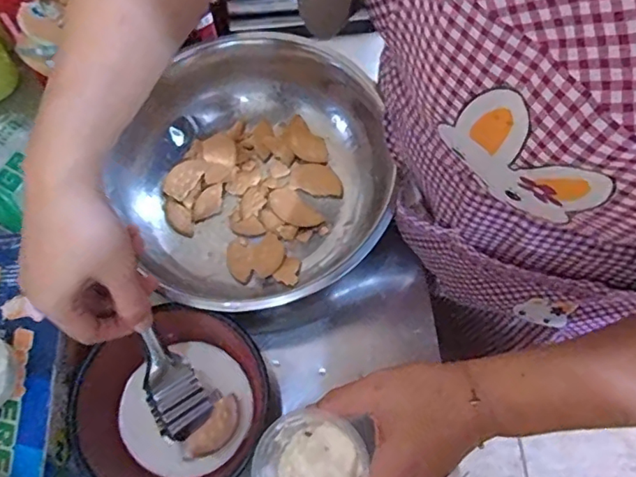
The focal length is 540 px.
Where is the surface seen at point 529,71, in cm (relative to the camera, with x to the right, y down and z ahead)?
(7.1, -5.6, 18.3)

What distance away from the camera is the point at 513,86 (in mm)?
192

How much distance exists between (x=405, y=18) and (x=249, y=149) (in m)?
0.339

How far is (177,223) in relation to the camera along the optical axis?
1.705ft

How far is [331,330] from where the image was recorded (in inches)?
19.07

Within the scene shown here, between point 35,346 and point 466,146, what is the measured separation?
0.326 m

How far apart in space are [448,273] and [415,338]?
6.7 centimetres

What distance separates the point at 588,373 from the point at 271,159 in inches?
13.60

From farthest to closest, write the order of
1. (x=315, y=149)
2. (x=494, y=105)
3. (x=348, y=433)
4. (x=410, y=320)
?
(x=315, y=149) → (x=410, y=320) → (x=348, y=433) → (x=494, y=105)

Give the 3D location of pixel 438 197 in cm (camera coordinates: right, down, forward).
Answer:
(8.6, -2.9, 38.8)

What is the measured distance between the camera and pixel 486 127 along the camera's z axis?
214mm

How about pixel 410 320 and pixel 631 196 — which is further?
pixel 410 320

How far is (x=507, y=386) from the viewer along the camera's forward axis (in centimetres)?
31.4

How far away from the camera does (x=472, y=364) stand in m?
0.326

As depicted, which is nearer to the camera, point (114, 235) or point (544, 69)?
point (544, 69)

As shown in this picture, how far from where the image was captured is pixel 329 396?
346 millimetres

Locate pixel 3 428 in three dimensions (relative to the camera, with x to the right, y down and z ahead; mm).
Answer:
(-213, 129, 365)

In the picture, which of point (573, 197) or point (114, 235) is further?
point (114, 235)

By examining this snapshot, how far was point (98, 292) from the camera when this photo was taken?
37.1 cm

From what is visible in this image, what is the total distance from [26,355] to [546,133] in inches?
14.36

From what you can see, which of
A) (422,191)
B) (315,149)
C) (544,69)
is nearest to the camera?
(544,69)

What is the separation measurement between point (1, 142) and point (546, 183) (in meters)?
0.517

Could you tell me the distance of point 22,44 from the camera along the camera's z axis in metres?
0.497
